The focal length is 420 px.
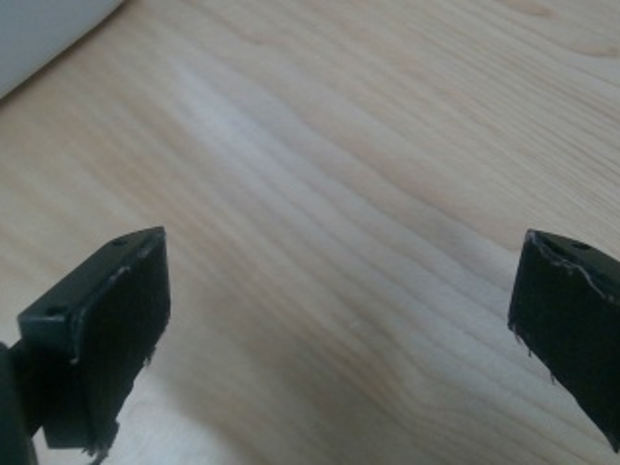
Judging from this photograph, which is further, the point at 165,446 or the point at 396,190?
the point at 396,190

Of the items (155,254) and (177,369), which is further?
(177,369)

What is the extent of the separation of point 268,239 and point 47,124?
0.09m

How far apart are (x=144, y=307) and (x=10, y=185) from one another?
9.7 centimetres

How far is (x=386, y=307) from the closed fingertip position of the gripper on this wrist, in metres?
0.04

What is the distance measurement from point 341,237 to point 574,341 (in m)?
0.08

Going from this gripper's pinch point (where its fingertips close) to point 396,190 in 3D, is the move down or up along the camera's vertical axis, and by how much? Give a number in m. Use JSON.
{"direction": "up", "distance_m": 0.022}

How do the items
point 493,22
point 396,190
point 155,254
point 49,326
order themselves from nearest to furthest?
point 49,326, point 155,254, point 396,190, point 493,22

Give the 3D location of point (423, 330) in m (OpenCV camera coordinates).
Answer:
(0.037, 0.032, 0.138)

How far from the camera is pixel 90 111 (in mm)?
154

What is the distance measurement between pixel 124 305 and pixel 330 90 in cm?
12.1

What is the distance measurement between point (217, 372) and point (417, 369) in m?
0.06

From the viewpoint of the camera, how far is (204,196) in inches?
5.77

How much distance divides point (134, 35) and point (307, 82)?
7.2 cm

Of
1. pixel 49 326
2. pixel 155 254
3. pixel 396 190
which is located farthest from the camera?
pixel 396 190

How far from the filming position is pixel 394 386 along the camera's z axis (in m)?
0.13

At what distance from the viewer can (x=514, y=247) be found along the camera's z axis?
0.15 meters

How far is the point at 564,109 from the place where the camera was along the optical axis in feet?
0.56

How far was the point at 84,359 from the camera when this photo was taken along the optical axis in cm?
6.3

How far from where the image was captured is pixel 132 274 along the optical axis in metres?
0.08

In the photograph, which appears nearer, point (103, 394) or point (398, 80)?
point (103, 394)

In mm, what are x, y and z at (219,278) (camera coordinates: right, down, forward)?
(-30, 15, 138)

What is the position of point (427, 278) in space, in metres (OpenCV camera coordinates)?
(0.040, 0.015, 0.144)

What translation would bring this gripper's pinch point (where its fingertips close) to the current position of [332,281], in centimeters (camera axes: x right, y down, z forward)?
(0.2, 1.0, 2.8)

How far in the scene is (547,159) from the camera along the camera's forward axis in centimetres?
16.3

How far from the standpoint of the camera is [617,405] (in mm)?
71

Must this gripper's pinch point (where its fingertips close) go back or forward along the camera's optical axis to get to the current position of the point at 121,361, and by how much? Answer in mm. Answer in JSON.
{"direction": "back", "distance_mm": 38}
